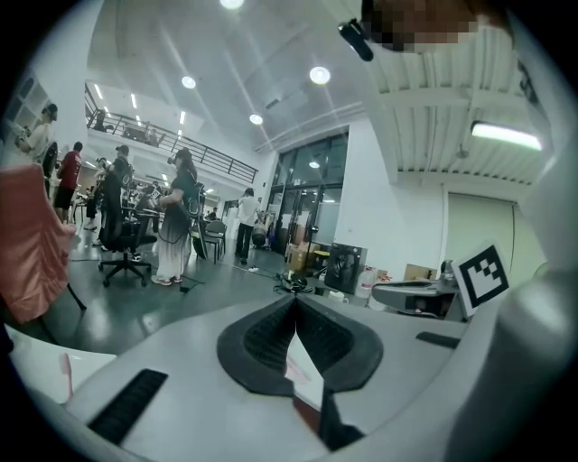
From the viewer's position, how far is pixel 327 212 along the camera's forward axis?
155.27 inches

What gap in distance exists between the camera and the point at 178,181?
1.096 metres

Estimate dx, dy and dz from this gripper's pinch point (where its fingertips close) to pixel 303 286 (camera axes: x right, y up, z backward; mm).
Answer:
(167, -812, -1845)

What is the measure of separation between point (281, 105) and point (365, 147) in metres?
3.225

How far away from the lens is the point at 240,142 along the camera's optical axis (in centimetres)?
558.1

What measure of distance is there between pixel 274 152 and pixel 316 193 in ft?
10.742

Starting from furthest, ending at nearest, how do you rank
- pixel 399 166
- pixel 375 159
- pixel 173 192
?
pixel 375 159 → pixel 399 166 → pixel 173 192

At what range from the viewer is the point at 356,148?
3193mm

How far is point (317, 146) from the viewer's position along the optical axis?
4.648 meters

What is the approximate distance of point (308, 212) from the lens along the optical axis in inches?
170.97

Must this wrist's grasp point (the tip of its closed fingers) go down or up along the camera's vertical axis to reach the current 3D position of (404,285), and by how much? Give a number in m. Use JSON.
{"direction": "down", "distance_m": 0.041}

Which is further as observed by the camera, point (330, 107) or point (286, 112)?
point (286, 112)

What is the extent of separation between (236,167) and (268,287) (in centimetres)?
570.9

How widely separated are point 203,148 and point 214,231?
4278mm

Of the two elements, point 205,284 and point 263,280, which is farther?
point 263,280

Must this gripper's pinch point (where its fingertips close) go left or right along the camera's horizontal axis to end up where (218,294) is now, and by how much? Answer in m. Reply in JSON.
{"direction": "left", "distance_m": 0.844}

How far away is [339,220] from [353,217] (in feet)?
1.214

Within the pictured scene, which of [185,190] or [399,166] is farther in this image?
[399,166]

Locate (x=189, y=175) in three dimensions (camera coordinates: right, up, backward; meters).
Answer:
(-1.075, 0.562, -1.171)

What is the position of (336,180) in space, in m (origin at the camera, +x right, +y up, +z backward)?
(1.302, 1.455, -3.790)

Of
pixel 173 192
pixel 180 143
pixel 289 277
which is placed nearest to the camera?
pixel 173 192

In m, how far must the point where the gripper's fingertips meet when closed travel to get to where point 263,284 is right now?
2.043

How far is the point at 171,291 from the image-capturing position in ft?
3.460

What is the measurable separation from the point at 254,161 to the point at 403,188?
625.3 centimetres

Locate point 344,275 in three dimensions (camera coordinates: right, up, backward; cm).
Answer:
(91.9, -82.1, -224.2)

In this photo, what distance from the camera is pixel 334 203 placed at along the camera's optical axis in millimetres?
3825

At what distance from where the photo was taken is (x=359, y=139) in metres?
3.150
